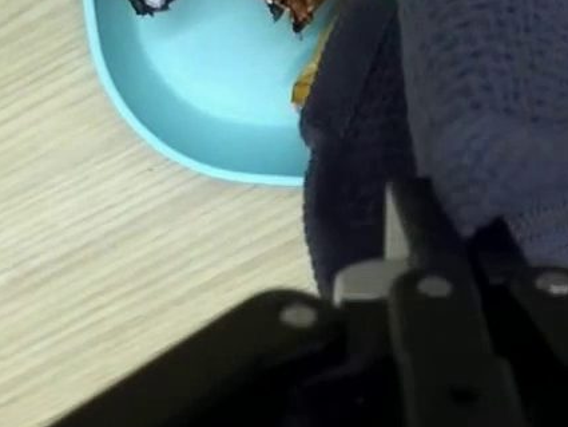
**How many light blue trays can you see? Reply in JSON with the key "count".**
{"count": 1}

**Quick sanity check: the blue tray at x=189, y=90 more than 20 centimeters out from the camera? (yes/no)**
yes

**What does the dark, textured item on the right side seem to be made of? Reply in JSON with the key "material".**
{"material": "fabric"}

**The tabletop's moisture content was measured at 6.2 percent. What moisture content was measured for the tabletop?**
6.2 percent

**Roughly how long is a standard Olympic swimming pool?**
50 metres

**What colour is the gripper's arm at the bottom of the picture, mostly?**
The gripper's arm is mostly black.

